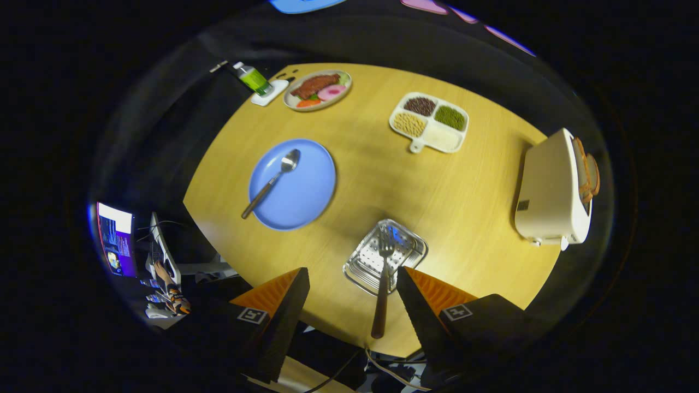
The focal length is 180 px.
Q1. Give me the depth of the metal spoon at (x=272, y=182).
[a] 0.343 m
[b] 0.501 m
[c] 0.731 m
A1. [a] 0.343 m

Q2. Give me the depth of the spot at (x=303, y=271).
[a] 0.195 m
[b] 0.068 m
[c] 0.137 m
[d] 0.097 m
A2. [c] 0.137 m

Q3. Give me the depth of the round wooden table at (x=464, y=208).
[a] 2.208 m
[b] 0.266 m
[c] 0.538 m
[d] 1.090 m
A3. [b] 0.266 m

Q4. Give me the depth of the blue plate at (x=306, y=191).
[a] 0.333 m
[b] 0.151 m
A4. [a] 0.333 m

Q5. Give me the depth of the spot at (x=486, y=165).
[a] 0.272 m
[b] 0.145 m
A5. [a] 0.272 m

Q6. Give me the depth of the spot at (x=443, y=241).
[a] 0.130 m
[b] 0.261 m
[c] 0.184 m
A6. [b] 0.261 m

